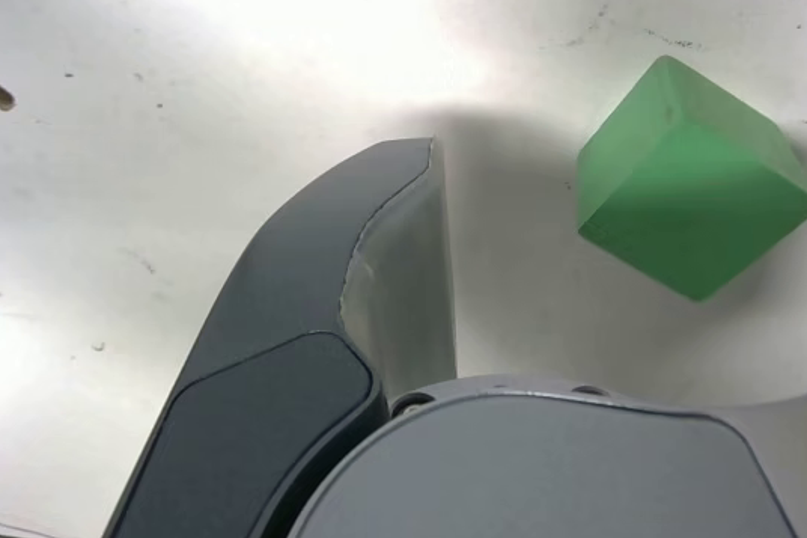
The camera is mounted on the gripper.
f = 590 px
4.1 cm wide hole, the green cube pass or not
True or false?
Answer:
false
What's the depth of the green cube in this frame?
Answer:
13.3 cm
